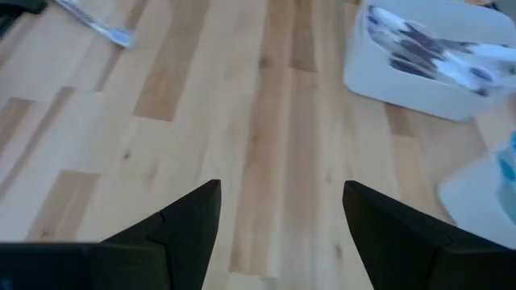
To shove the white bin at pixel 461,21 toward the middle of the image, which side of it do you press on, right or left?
Right.

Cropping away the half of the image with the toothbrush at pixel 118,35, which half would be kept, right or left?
Right.

